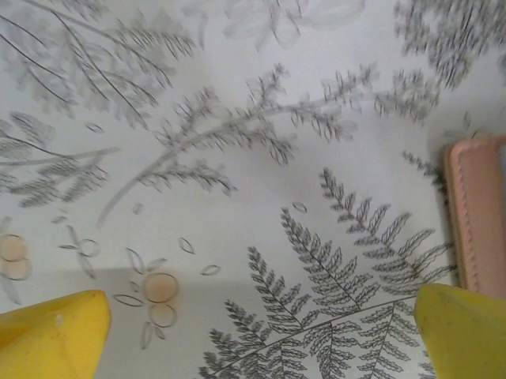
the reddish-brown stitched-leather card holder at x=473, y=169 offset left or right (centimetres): 7.2 right
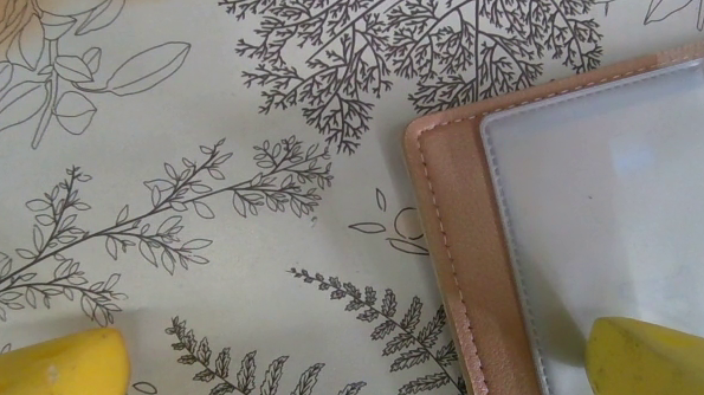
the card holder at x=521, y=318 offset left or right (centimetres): 3.5 right
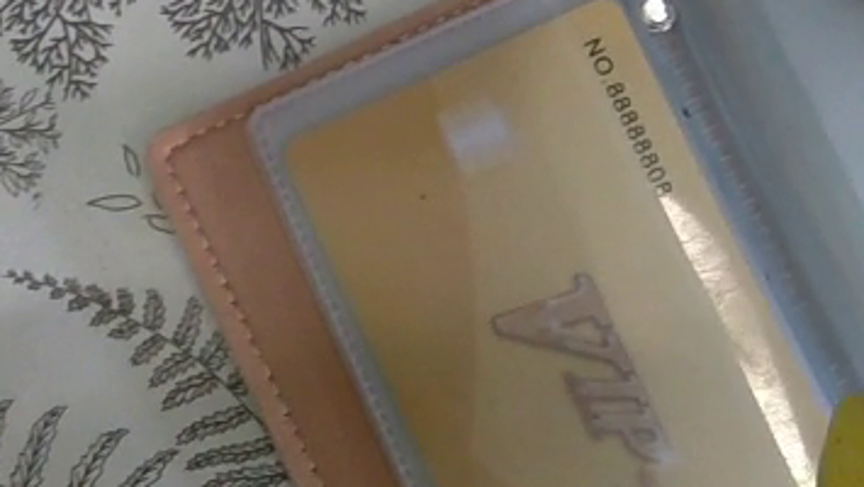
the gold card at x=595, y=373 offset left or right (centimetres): 3.5 right
